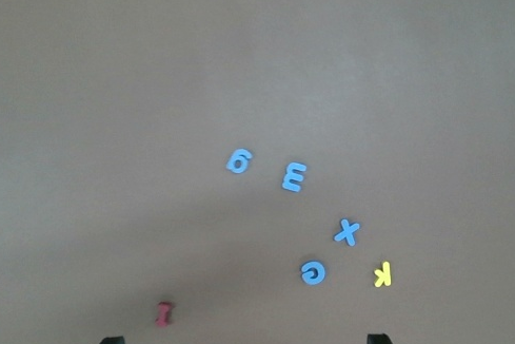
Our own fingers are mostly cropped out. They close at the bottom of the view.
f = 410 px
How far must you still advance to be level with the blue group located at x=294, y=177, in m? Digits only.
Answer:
0.386
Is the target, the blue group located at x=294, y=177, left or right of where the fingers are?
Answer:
right
